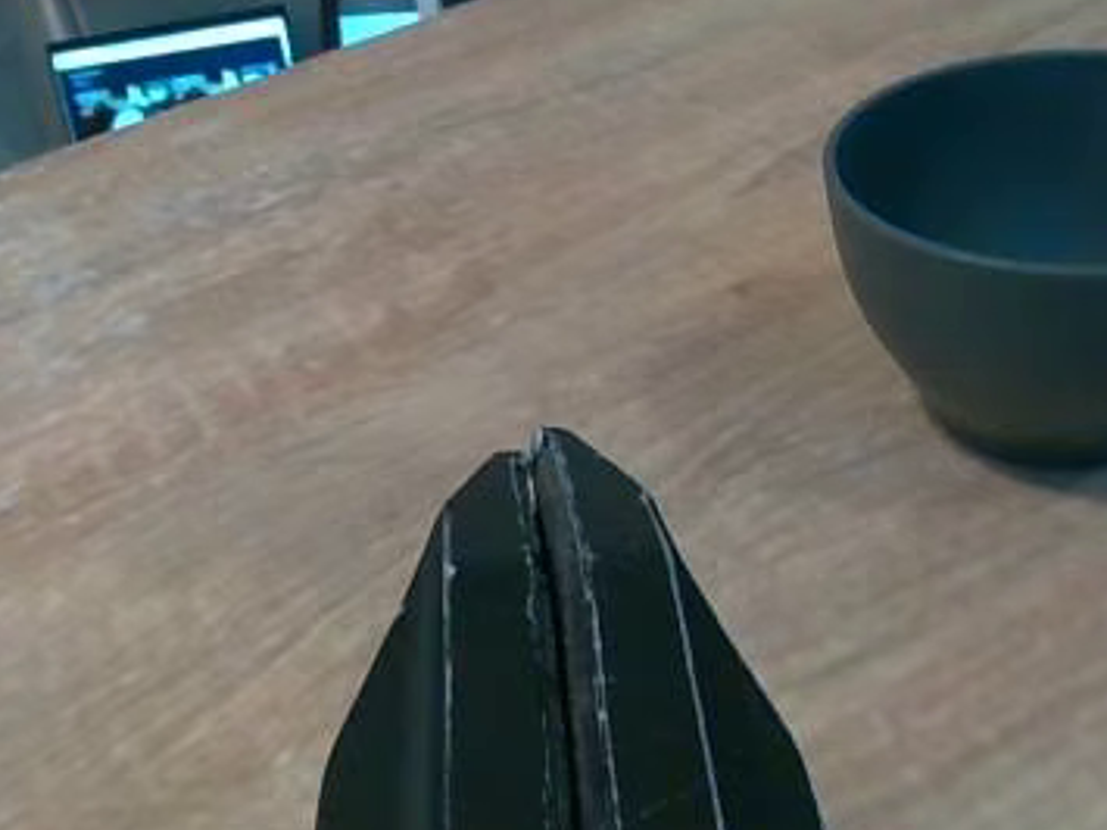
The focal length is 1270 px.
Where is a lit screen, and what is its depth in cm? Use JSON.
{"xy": [169, 67], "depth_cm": 138.0}
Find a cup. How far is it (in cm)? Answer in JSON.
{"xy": [1092, 235], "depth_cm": 28.9}
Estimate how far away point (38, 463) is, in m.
0.340
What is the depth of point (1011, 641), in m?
0.232
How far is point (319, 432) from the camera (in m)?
0.328
